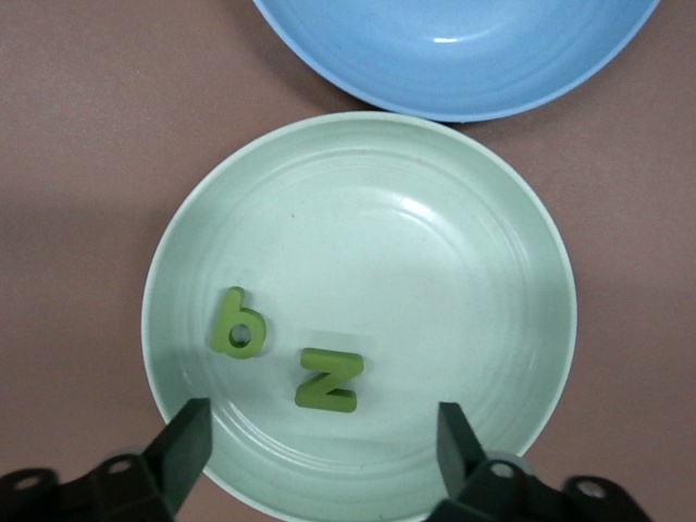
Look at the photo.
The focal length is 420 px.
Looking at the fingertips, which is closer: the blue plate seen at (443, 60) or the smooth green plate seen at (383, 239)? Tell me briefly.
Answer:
closer: the smooth green plate
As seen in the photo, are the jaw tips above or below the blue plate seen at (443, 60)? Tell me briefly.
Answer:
The jaw tips appear below the blue plate seen at (443, 60) in the photo.
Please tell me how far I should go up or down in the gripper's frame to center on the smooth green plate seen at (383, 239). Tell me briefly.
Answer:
It's 7.1 cm up in the gripper's frame.
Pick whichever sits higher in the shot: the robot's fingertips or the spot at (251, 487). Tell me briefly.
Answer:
In the shot, the robot's fingertips appear higher than the spot at (251, 487).
